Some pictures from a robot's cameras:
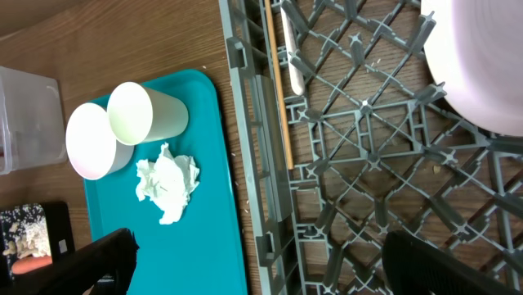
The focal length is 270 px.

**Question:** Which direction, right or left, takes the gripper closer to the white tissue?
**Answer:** Left.

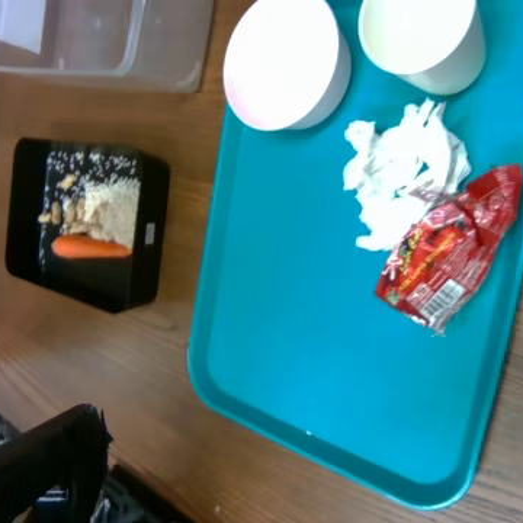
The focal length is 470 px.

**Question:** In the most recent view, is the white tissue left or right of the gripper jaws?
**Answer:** Right.

